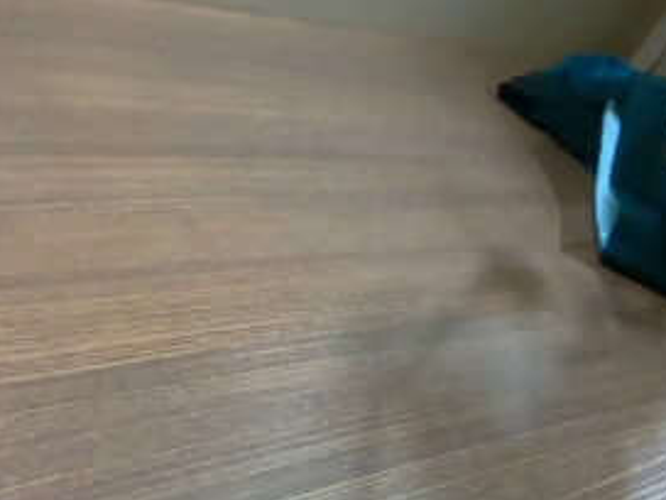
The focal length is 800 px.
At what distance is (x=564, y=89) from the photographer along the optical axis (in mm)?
758

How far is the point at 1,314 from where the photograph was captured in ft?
1.09

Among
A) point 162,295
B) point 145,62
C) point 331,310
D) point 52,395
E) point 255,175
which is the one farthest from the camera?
point 145,62

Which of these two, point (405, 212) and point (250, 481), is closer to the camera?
point (250, 481)

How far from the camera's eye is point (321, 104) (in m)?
0.61

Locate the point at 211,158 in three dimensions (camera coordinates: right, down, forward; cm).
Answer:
(-7.5, -5.7, 49.2)

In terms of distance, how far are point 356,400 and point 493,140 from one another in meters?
0.38

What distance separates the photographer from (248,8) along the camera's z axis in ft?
2.31

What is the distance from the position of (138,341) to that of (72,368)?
0.109 ft

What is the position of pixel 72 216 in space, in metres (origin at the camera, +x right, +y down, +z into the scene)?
(-0.131, -0.017, 0.399)

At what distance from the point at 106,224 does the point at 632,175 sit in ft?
1.34

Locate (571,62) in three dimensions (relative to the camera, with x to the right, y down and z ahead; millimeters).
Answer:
(253, -199, 839)

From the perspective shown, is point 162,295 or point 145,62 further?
point 145,62

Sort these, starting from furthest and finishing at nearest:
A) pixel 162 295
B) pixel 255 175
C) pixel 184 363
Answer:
pixel 255 175, pixel 162 295, pixel 184 363

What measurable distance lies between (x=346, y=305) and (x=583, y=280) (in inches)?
8.18

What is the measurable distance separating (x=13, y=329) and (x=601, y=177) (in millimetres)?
468

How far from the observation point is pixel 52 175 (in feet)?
1.38

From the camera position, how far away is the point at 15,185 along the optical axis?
1.321 feet

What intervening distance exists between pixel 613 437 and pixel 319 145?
0.27 meters

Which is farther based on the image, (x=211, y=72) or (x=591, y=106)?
(x=591, y=106)

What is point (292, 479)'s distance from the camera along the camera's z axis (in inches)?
12.79

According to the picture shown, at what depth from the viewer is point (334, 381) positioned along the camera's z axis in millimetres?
379

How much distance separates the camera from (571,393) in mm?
443
